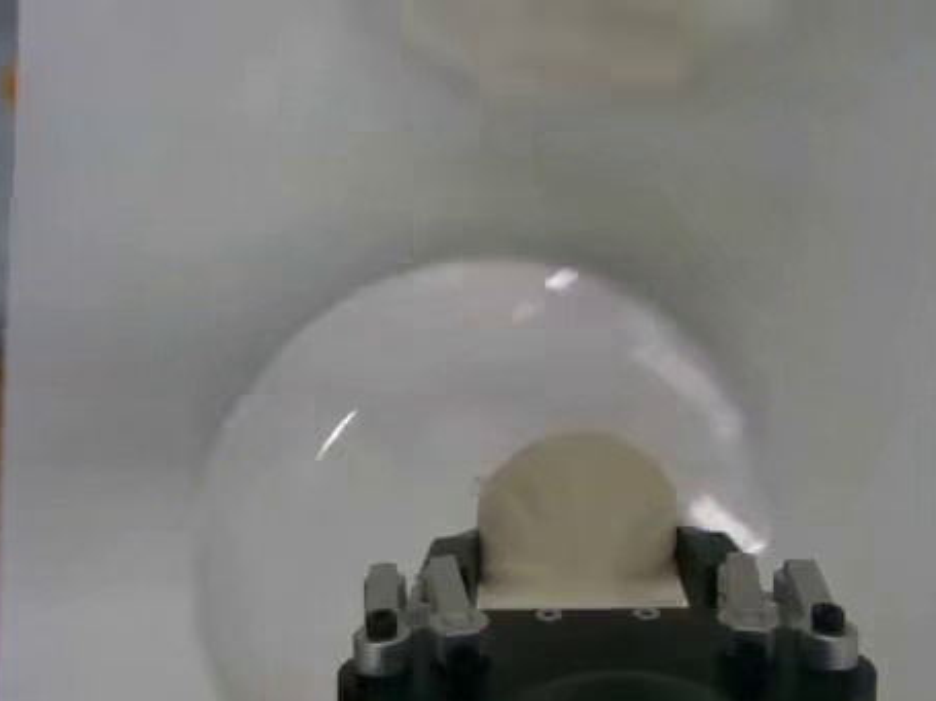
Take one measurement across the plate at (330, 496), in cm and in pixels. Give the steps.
True size: about 29.3 cm
Edges: (200, 591), (700, 355)
Apparent size = sqrt((700 - 200)^2 + (591 - 355)^2) = 553 px
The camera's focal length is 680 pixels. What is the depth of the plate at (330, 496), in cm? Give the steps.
Distance = focal length * true size / apparent size = 680 * 29.3 / 553 = 36.0 cm
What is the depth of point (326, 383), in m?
0.351
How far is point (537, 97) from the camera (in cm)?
39.3
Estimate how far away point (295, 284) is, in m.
0.360
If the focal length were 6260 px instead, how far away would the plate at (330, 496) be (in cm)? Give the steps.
Distance = focal length * true size / apparent size = 6260 * 29.3 / 553 = 331.7 cm
